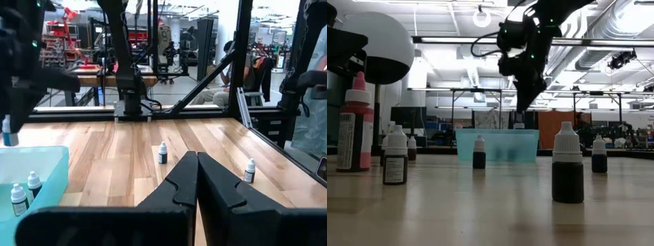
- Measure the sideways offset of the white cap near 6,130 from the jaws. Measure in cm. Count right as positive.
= -27.1
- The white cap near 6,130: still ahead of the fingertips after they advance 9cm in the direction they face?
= yes
